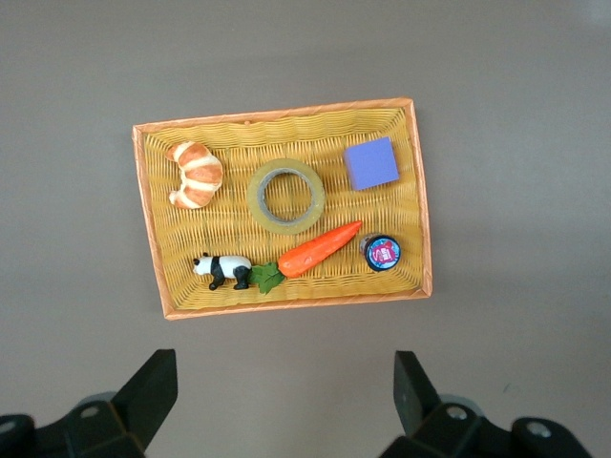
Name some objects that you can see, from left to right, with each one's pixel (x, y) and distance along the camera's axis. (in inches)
toy croissant: [201, 172], 20.8 in
toy panda figurine: [238, 267], 22.0 in
tape roll: [263, 176], 20.8 in
orange toy carrot: [307, 255], 21.8 in
wicker basket: [317, 135], 22.1 in
purple block: [372, 163], 20.1 in

